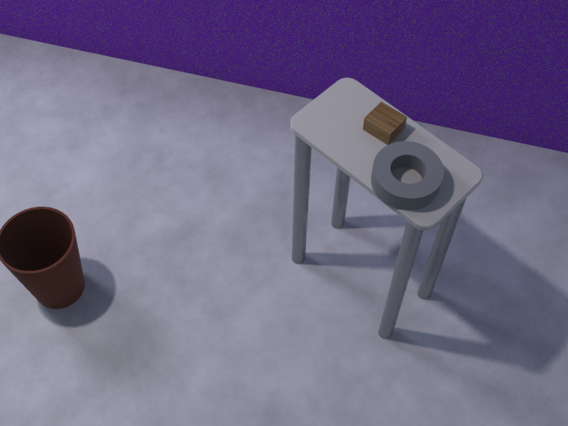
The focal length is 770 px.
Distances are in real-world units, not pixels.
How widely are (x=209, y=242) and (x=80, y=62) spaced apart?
36.6 cm

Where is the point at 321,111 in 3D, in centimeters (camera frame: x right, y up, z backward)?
(3.7, 9.8, -75.0)

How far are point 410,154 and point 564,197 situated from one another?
0.397m

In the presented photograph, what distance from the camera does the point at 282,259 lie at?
0.953m

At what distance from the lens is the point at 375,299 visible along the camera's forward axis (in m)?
0.924

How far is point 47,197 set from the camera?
1001 millimetres

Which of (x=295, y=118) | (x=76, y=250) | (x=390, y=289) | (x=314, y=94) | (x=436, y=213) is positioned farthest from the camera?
(x=314, y=94)

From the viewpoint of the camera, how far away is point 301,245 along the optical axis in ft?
2.992

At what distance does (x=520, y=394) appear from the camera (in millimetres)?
861

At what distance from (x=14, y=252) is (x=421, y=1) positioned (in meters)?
0.548

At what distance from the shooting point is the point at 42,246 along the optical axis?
0.907 m

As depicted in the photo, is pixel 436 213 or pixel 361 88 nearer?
pixel 436 213

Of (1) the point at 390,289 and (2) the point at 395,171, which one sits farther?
(1) the point at 390,289

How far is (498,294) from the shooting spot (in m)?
0.929

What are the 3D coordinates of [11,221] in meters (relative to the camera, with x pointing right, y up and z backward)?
(-0.300, -0.009, -0.850)

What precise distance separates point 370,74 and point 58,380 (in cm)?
54.3

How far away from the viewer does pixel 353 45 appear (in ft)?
3.241
